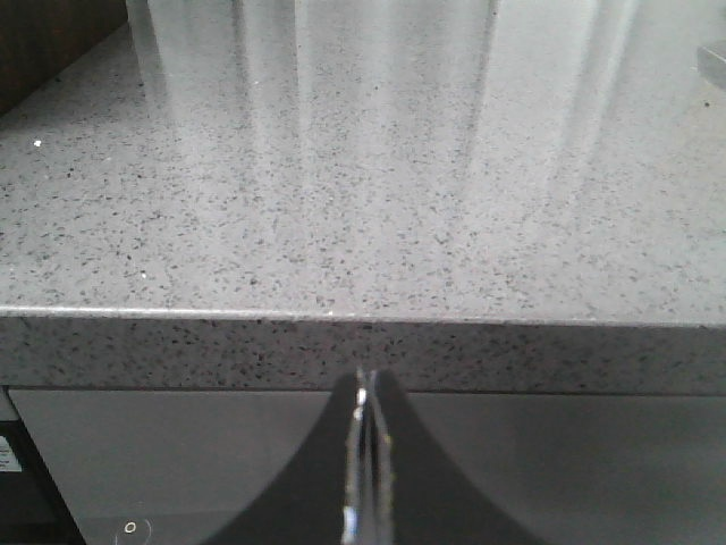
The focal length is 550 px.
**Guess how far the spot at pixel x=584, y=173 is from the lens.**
~290mm

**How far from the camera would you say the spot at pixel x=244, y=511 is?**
~69mm

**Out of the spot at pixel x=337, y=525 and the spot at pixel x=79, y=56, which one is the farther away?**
the spot at pixel x=79, y=56

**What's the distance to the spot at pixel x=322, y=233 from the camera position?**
~238mm

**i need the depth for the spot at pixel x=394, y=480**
~75mm

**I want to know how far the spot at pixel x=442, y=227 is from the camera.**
~245mm

